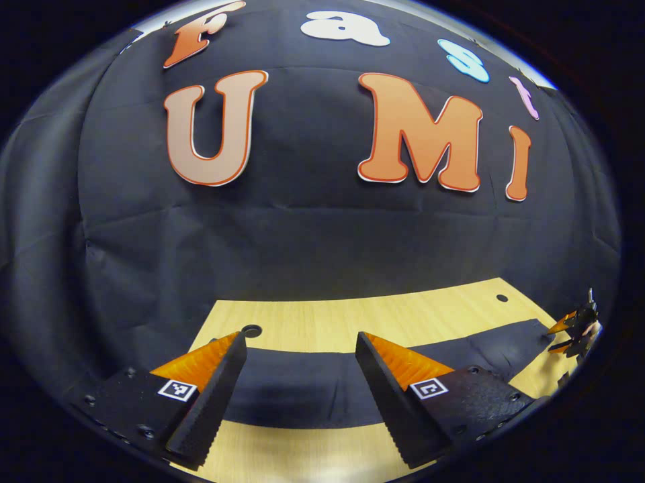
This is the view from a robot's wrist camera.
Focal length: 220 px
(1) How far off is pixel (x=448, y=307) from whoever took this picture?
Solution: 557mm.
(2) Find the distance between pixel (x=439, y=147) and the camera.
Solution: 382mm.
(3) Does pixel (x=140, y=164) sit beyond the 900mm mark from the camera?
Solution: Nope.
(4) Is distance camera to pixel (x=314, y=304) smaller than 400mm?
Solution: Nope.
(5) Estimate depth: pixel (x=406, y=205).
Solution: 479mm.
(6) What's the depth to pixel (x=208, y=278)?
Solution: 548mm.
